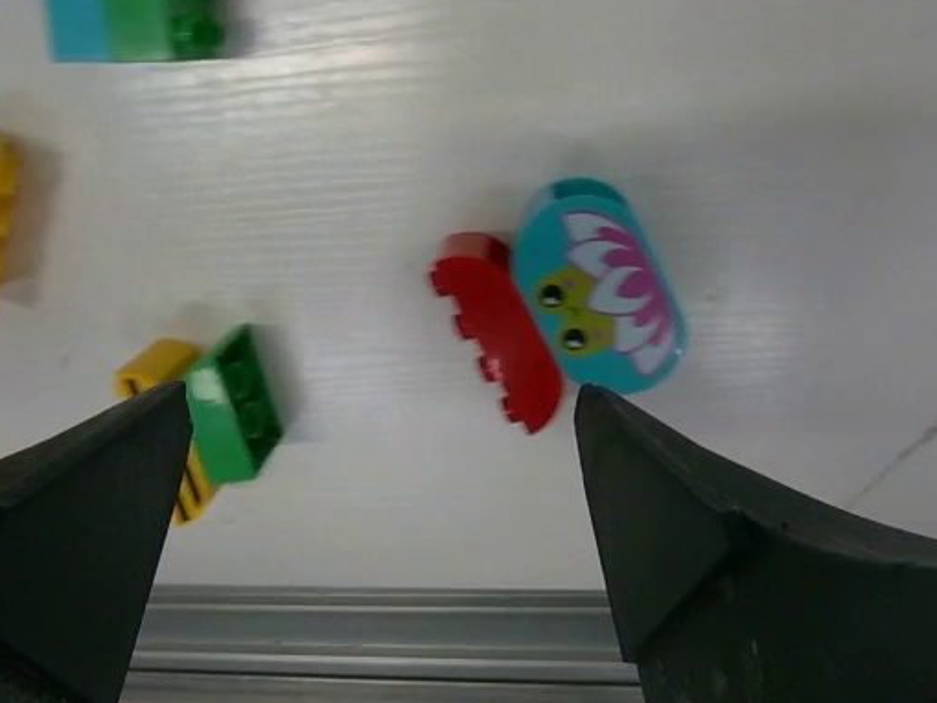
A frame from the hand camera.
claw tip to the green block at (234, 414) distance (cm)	11.0
